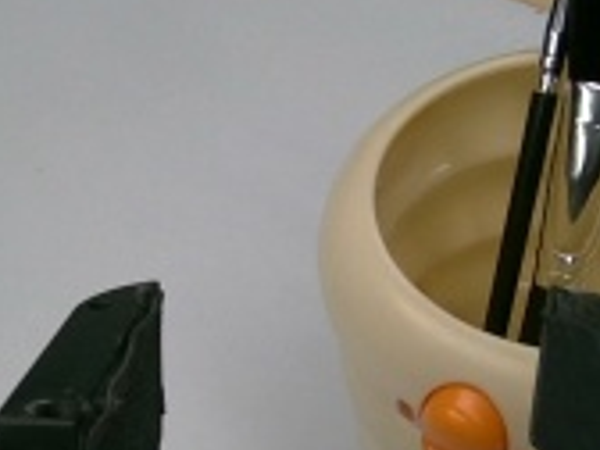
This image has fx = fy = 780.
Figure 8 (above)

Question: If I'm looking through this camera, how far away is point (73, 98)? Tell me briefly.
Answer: Around 0.374 m.

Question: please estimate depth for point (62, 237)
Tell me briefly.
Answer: 0.315 m from the camera.

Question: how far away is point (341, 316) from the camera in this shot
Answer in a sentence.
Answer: That's 0.157 m.

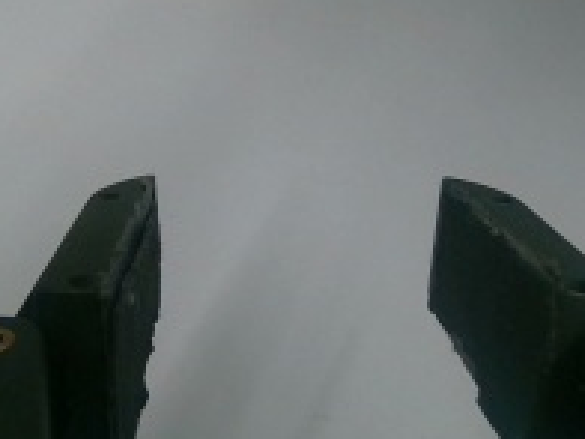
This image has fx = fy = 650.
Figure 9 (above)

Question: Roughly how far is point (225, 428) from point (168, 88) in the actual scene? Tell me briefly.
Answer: Roughly 0.126 m.

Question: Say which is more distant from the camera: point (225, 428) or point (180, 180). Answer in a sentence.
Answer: I think point (180, 180).

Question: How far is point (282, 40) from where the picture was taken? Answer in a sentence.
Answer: I'd estimate 0.263 m.

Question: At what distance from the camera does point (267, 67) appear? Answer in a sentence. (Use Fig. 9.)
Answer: Point (267, 67) sits about 0.254 m away.

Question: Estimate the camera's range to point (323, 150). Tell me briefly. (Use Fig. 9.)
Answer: 0.237 m or so.

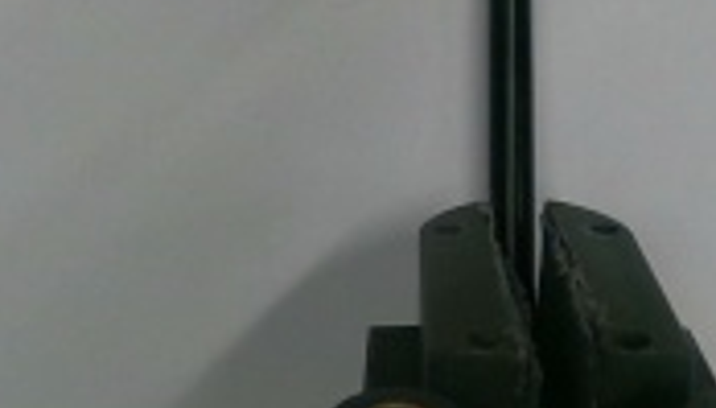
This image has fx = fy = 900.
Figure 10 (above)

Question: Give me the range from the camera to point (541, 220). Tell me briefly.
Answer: Depth: 0.102 m.

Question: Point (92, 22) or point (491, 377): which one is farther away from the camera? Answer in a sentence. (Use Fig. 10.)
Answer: Point (92, 22) is the more distant one.

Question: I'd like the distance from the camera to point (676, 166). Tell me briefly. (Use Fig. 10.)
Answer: About 0.117 m from the camera.

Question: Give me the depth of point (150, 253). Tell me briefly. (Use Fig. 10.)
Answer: About 0.117 m from the camera.

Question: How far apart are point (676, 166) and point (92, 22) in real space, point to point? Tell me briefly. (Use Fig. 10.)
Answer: Somewhere around 0.081 m.

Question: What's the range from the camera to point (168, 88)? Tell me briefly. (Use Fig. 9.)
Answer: 0.241 m, roughly.

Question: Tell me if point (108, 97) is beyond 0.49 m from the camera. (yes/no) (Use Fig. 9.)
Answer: No

